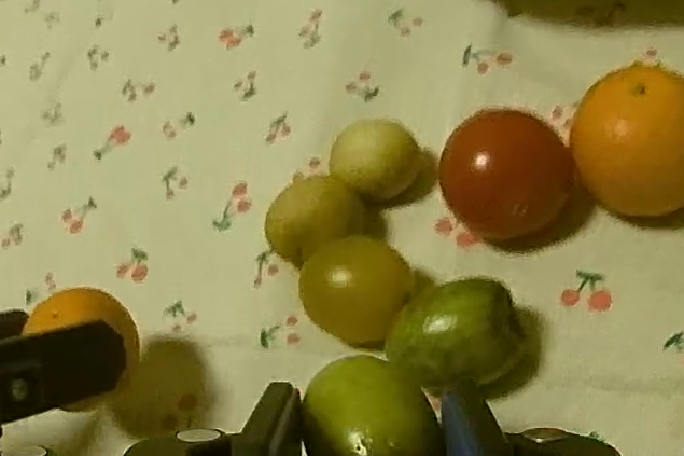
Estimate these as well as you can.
Query: Starting at the red tomato-like fruit at (x=506, y=175) in the picture, which direction, right or left, leads horizontally to the larger orange at (x=643, y=139)?
A) right
B) left
Result: A
Query: If you listed the objects in the order a Hebrew reader scans a line, which comes last, the red tomato-like fruit at (x=506, y=175) or the larger orange at (x=643, y=139)?
A) the larger orange
B) the red tomato-like fruit
Result: B
